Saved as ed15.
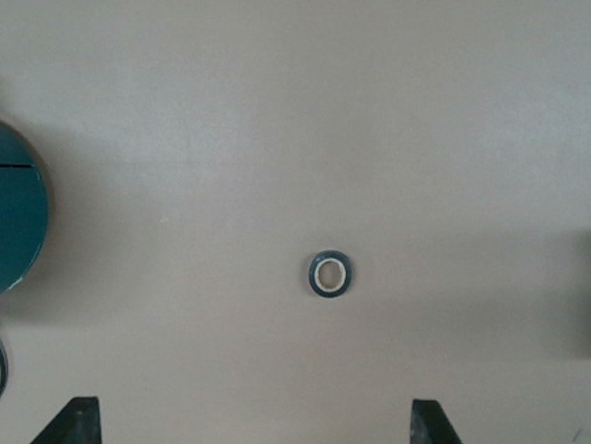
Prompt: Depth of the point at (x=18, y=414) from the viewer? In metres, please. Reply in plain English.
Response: About 0.646 m from the camera.

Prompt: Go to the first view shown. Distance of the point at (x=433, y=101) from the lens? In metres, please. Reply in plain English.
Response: Estimated at 0.613 m.

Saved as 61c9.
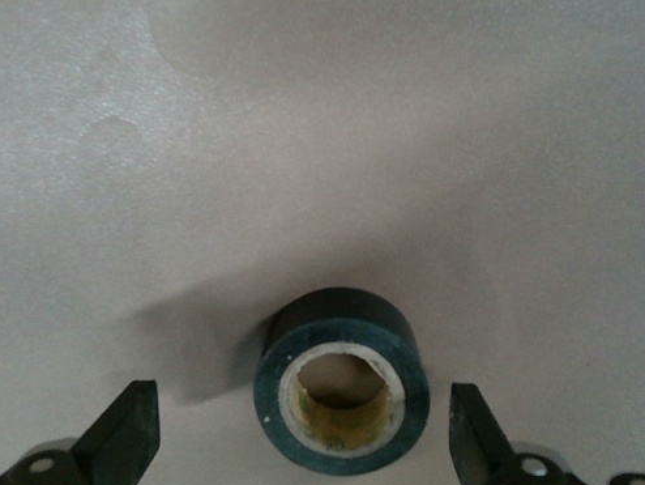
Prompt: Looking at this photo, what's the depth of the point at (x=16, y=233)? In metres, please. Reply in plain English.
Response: I'd estimate 0.142 m.

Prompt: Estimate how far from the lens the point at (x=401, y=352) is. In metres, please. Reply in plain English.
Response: Depth: 0.138 m.

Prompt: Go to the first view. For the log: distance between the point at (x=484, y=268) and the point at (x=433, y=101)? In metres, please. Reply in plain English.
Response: About 0.205 m, straight-line.

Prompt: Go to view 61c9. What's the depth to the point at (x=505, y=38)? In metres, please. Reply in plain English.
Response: Its depth is about 0.125 m.

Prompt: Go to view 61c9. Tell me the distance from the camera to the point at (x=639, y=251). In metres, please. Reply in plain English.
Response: Looks like 0.145 m.

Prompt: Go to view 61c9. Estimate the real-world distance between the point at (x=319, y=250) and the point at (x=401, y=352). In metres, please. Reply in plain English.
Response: roughly 0.036 m

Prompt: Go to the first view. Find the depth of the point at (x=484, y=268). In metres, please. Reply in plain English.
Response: The camera is 0.624 m from the point at (x=484, y=268).

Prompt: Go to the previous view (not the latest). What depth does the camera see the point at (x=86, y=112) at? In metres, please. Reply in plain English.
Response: Roughly 0.621 m from the viewpoint.

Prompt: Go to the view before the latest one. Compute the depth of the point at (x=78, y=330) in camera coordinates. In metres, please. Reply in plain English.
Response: Maybe 0.638 m.

